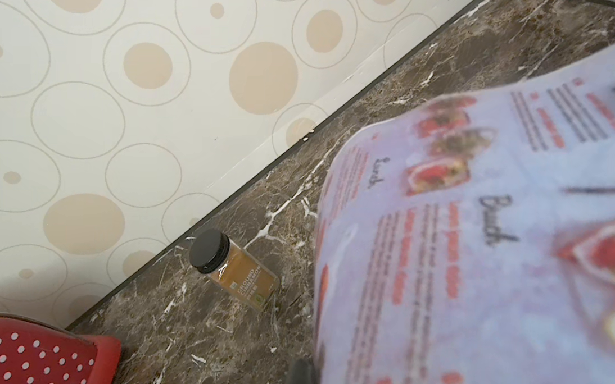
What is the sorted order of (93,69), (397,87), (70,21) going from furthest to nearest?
(397,87) > (93,69) > (70,21)

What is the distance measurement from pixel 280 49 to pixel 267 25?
39 mm

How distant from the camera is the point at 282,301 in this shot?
443mm

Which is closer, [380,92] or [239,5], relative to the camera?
[239,5]

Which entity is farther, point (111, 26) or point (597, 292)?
point (111, 26)

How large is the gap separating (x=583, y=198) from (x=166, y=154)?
55.4 cm

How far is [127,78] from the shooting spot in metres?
0.484

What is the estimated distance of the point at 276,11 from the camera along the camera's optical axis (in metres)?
0.504

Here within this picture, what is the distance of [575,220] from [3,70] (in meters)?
0.551

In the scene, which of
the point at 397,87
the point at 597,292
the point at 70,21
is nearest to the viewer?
the point at 597,292

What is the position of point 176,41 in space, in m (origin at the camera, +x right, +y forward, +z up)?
(-0.168, 0.481, 0.184)

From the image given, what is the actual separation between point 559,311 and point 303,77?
54.1 centimetres

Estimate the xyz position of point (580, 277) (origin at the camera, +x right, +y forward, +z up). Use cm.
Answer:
(5.0, 6.9, -1.4)

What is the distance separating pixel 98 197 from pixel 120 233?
0.071 m

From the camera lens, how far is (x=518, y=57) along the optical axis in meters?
0.461

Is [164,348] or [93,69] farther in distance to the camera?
[164,348]

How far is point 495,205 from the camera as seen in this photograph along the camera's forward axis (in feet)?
0.287

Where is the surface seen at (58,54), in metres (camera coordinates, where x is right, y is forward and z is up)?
(-0.292, 0.440, 0.153)

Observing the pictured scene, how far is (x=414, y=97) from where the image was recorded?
20.18 inches

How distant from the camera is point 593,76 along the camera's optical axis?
0.349ft

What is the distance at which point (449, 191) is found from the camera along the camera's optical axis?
3.81 inches

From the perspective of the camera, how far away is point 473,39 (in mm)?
518

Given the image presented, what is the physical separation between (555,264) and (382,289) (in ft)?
0.111
